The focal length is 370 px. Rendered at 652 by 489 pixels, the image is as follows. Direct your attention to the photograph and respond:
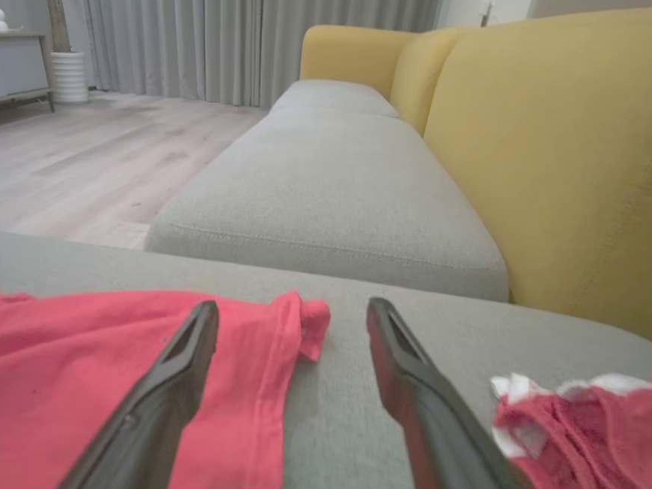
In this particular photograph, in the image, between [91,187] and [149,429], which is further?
[91,187]

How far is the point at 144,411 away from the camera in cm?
6.5

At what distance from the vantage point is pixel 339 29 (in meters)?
2.58

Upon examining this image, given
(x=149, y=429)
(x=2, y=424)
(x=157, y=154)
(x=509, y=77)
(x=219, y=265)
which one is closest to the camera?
(x=149, y=429)

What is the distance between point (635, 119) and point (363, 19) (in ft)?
10.51

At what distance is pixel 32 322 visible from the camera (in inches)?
7.62

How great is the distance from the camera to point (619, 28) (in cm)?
53.1

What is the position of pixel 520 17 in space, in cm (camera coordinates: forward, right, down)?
(156.6, 74.3, -87.2)

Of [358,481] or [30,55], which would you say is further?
[30,55]

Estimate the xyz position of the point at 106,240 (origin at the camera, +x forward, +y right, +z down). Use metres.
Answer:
(1.080, -0.675, -0.015)

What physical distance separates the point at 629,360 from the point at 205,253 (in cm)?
48.2

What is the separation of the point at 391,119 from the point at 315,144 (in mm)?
585

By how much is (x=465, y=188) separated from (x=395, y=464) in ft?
2.58

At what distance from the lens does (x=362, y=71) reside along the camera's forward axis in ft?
8.43

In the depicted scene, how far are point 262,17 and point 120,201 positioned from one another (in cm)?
253.6

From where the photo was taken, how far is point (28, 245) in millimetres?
351

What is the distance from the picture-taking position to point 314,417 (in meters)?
0.21

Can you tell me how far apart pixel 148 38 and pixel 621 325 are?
12.881 feet

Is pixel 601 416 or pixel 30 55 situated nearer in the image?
pixel 601 416

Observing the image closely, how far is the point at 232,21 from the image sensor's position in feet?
10.52

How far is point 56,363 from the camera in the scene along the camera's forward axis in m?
0.17

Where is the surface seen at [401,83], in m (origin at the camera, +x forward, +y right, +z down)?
(2.049, 0.386, -0.831)

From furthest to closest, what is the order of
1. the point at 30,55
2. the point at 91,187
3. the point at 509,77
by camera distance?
the point at 30,55 > the point at 91,187 > the point at 509,77
